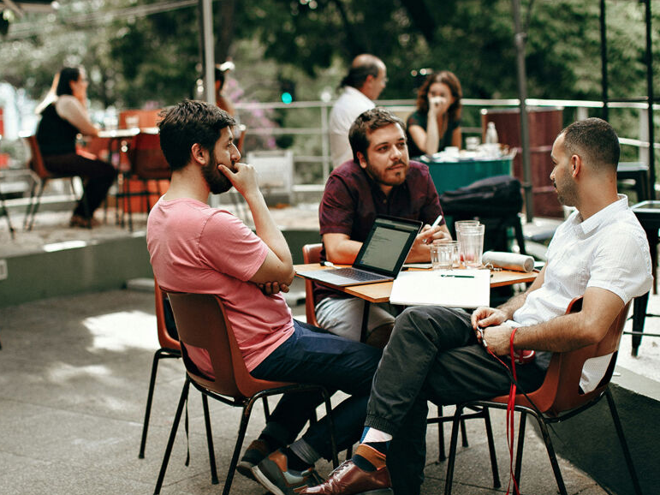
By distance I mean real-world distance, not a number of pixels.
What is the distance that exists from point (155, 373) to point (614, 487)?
6.02 feet

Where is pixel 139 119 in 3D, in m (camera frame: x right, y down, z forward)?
(-2.14, -1.44, 10.31)

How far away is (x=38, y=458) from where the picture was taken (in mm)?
3944

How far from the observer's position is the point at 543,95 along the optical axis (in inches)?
531

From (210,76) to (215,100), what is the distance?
0.30 metres

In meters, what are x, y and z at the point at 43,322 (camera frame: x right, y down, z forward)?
(-2.12, 0.55, 6.73)

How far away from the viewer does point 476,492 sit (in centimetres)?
355

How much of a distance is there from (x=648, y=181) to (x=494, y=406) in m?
3.21

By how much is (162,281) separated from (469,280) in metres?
1.09

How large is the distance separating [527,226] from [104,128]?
18.8ft

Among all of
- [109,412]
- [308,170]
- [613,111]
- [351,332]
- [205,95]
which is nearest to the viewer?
[351,332]

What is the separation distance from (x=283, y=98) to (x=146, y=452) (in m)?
6.98

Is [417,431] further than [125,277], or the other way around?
[125,277]

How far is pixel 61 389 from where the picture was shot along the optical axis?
5.04 m

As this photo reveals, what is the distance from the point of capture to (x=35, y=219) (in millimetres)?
9575

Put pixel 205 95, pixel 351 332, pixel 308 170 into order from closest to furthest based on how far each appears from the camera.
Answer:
pixel 351 332, pixel 205 95, pixel 308 170

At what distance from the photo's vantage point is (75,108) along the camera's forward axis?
825cm

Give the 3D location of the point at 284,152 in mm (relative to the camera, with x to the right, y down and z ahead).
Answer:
(-507, -1064, 10283)

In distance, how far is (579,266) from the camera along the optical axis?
298 cm

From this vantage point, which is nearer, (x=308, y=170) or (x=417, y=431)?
(x=417, y=431)

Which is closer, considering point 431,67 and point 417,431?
point 417,431

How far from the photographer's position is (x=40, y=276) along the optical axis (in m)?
7.48

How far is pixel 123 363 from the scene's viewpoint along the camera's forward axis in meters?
5.55
